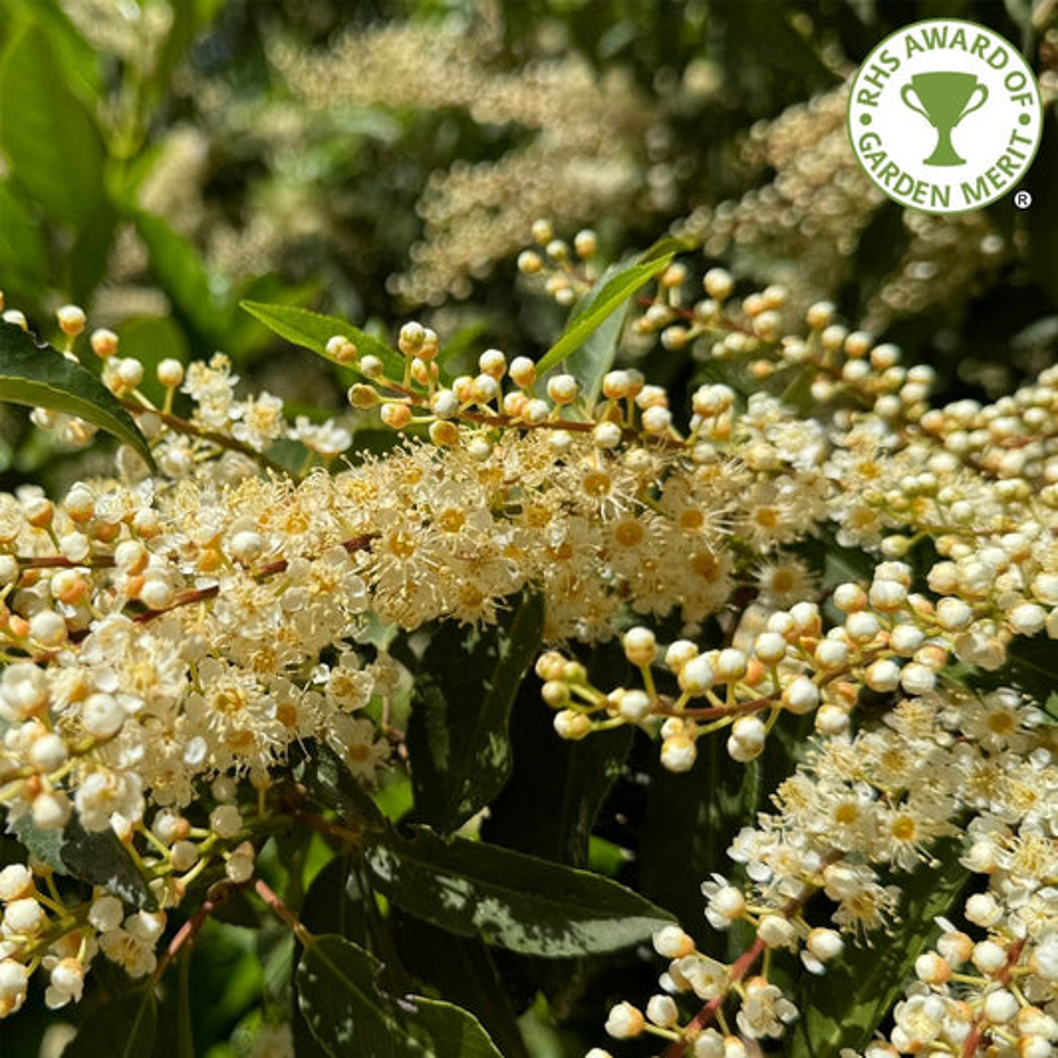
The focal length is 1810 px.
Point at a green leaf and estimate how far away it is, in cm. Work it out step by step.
Location: (509, 896)
Endpoints: (366, 860), (667, 924)
Span in pixels = √((667 - 366)² + (924 - 860)²) = 308 px
True span ≈ 5.5 cm
Distance from the camera = focal length · true span / span in pixels = 1810 · 5.5 / 308 = 32.3 cm
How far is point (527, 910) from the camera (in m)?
0.320
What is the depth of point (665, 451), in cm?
33.3
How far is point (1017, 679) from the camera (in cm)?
33.1
